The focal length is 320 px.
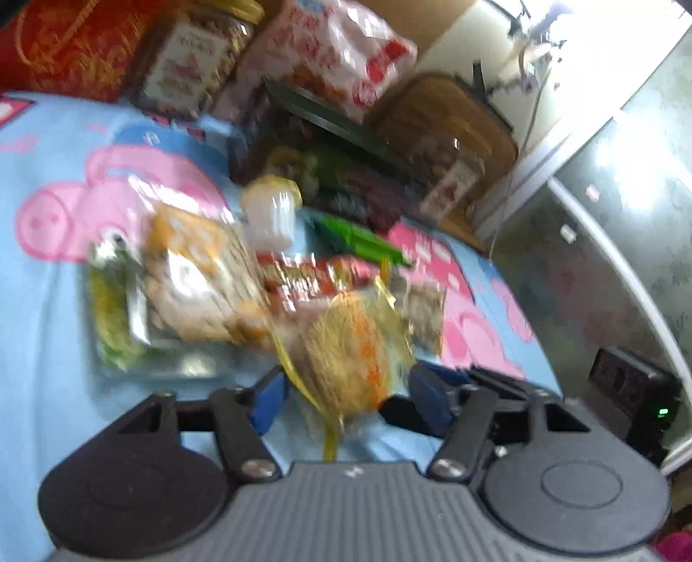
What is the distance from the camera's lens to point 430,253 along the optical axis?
0.435 meters

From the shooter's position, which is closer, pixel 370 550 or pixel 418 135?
pixel 370 550

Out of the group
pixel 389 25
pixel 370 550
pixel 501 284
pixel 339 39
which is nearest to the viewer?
pixel 370 550

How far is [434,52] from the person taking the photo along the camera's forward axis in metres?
0.406

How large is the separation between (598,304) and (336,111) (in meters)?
0.609

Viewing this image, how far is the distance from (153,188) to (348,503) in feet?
0.750

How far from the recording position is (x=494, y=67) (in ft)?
1.449

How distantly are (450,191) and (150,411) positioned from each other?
468 millimetres

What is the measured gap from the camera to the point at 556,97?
52.8 centimetres

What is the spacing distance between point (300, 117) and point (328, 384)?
205 millimetres

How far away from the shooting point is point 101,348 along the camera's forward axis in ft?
0.346

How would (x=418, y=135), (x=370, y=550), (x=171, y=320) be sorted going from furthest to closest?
1. (x=418, y=135)
2. (x=171, y=320)
3. (x=370, y=550)

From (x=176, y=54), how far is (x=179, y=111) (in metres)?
0.067

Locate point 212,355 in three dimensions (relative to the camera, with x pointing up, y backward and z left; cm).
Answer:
(-2.8, -14.2, 6.8)

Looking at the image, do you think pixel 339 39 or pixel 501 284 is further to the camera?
pixel 501 284

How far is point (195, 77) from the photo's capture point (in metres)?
0.242

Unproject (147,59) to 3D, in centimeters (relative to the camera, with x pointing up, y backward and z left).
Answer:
(24.7, -21.2, 21.5)

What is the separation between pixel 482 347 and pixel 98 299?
0.362m

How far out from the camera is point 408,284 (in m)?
0.249

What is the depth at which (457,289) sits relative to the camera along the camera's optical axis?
41.3 centimetres

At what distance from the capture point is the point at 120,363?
0.355ft

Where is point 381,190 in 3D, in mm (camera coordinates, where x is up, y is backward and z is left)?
(110, -322, -29)

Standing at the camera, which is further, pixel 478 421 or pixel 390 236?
pixel 390 236
